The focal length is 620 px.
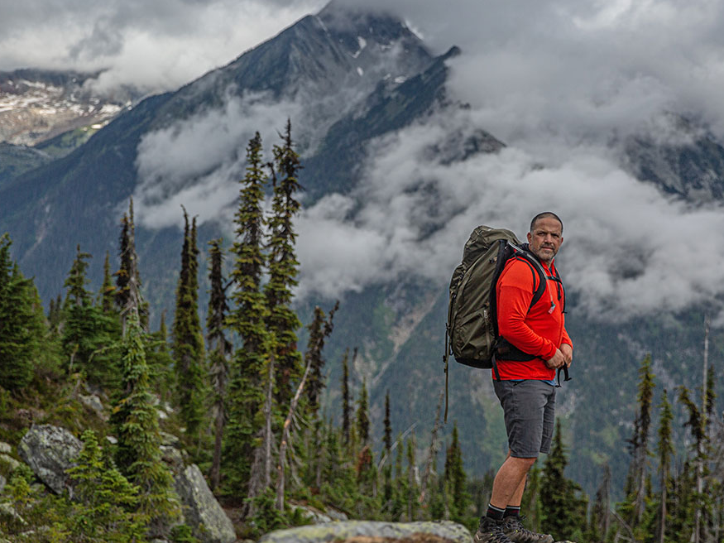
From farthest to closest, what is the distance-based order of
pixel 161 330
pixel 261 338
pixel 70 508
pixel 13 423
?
pixel 161 330, pixel 261 338, pixel 13 423, pixel 70 508

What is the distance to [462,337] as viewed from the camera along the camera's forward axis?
7084mm

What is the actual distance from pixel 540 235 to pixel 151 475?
53.7 feet

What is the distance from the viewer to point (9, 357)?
25.2m

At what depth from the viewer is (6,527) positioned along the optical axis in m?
16.1

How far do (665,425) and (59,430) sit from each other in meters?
35.0

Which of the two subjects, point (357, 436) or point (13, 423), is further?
point (357, 436)

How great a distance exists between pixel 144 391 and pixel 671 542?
134 feet

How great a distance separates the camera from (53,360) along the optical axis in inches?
1354

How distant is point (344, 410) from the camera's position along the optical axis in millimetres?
63697

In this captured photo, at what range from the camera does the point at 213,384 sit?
3299 cm

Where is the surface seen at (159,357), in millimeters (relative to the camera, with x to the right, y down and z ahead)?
(-13468, 5759, 41966)

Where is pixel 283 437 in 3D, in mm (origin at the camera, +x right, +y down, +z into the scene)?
(-3534, 7512, 28291)

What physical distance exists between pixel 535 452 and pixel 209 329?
2982 cm

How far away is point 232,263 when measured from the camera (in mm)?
29196

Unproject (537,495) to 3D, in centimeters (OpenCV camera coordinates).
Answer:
(1886, 2403, 6581)

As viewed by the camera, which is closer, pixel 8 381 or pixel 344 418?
pixel 8 381

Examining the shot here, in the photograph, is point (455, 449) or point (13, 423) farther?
point (455, 449)

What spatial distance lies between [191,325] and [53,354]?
10314 millimetres

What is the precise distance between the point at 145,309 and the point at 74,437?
21.6m

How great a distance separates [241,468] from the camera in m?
32.6

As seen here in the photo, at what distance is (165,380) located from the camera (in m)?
44.4

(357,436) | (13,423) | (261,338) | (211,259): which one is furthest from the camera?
(357,436)
